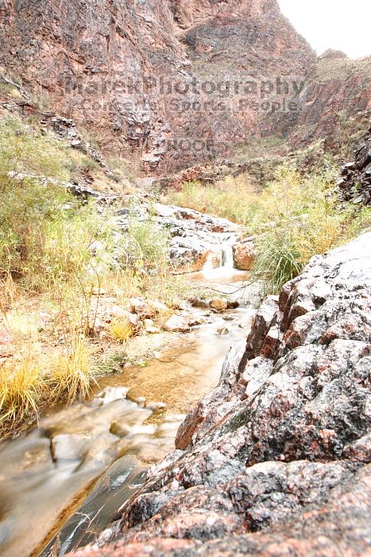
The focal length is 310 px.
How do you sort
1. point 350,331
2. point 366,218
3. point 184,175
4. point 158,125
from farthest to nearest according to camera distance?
point 158,125, point 184,175, point 366,218, point 350,331

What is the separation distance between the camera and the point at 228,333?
11.7 ft

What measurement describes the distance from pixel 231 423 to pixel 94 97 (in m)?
21.0

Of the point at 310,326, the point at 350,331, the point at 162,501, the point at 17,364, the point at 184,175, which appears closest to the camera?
the point at 162,501

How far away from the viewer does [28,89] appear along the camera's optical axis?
15703mm

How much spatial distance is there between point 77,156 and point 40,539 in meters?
13.9

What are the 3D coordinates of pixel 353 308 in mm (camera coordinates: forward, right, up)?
(954, 522, -93)

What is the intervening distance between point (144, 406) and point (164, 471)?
153 centimetres

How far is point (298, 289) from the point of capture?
4.58 ft

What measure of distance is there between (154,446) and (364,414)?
59.3 inches

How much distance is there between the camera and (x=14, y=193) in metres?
4.22

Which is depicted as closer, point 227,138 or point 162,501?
point 162,501

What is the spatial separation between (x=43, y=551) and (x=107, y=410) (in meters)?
1.06

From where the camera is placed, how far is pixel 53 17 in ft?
54.5

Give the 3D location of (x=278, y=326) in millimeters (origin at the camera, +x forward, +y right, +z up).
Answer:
(1451, 440, -228)

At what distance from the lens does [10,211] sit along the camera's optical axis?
4.12 m

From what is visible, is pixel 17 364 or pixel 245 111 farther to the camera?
pixel 245 111

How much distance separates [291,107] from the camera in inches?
989

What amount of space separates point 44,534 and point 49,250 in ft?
10.4

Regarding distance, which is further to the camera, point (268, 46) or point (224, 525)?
point (268, 46)

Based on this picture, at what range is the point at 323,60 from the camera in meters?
27.0

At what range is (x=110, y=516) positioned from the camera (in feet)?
3.54

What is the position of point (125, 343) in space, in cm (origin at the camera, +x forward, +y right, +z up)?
(308, -60, -65)
